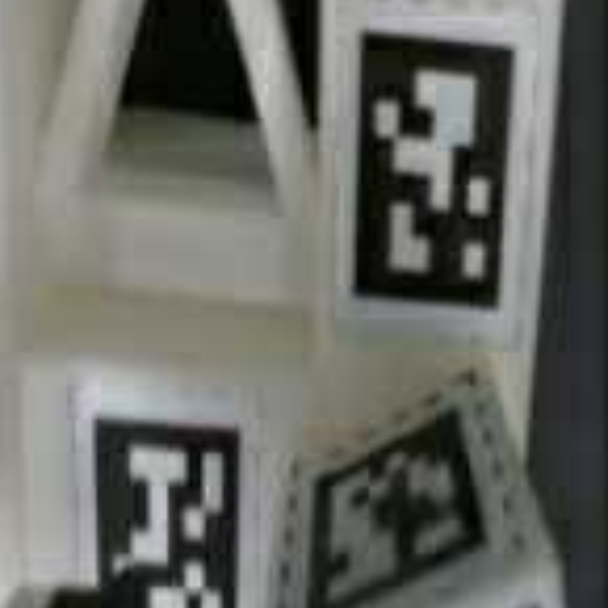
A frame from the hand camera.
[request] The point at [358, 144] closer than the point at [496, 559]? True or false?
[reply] False.
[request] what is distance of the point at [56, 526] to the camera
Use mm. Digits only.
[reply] 97
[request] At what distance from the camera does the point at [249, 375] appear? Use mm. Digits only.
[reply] 92
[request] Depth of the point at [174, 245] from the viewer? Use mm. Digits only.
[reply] 98
